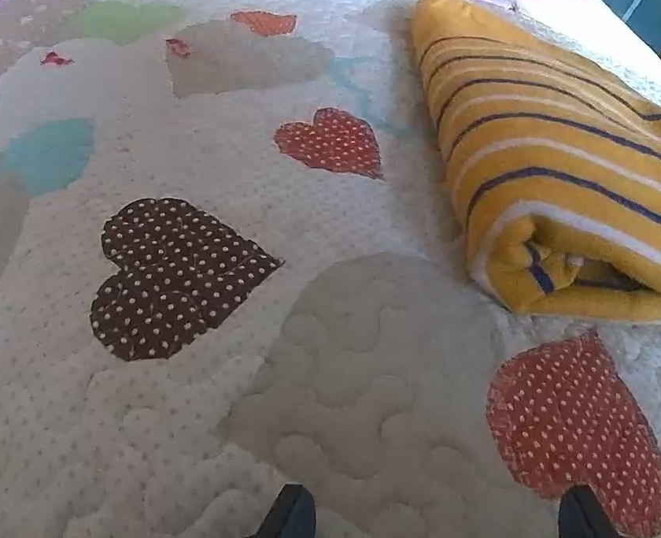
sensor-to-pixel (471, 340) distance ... 7 inches
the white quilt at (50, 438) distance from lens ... 5 inches
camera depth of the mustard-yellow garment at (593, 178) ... 7 inches
